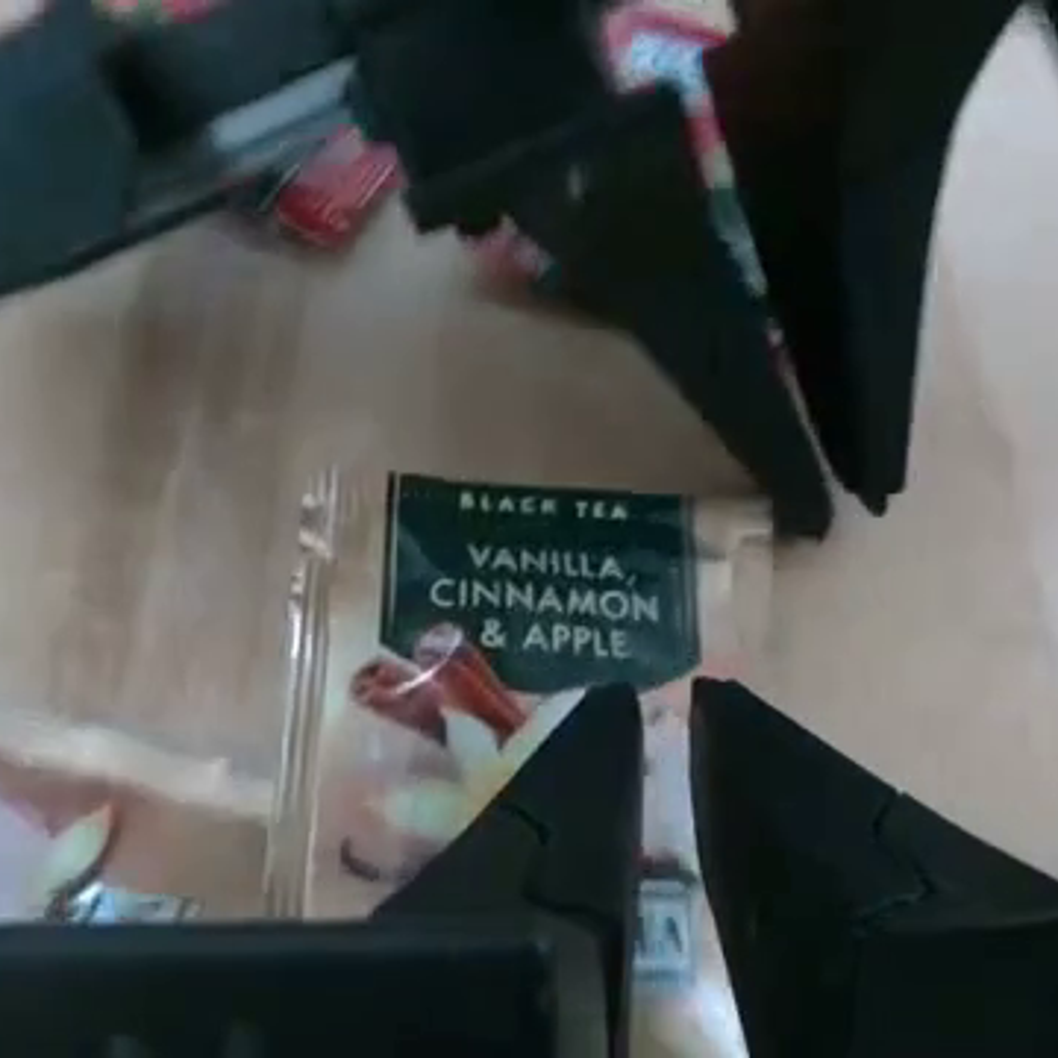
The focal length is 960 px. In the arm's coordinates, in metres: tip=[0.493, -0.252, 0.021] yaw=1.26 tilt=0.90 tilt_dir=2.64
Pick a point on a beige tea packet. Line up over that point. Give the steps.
Beige tea packet: pixel (515, 601)
Spot straight below the gripper: (616, 751)
Offset right in the image ≈ -0.014 m
Offset up in the image ≈ 0.018 m
Image right, in the arm's axes = (cos(yaw), sin(yaw)) = (cos(1.26), sin(1.26)) = (0.306, 0.952)
Image up, in the arm's axes = (-sin(yaw), cos(yaw)) = (-0.952, 0.306)
Move = offset right × image right + offset up × image up = -0.014 × (0.306, 0.952) + 0.018 × (-0.952, 0.306) = (-0.021, -0.008) m
Target = tip + move = (0.493, -0.252) + (-0.021, -0.008) = (0.472, -0.260) m
Distance to move = √((-0.021)² + (-0.008)²) = 0.022 m
Lined up before the move (within 0.02 m)? 0.022 ≥ 0.02, so no
